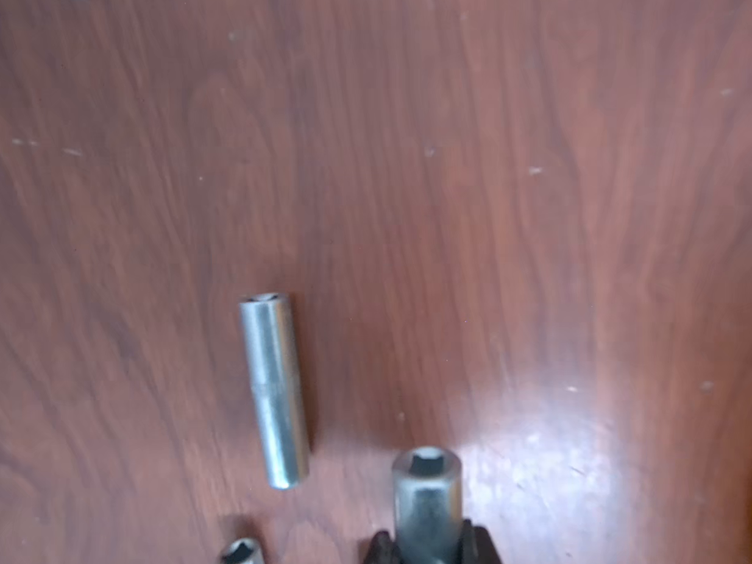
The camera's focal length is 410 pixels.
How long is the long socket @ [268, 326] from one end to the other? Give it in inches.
Best guess, 2.0 in.

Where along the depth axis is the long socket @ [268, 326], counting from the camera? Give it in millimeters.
103 mm, roughly.

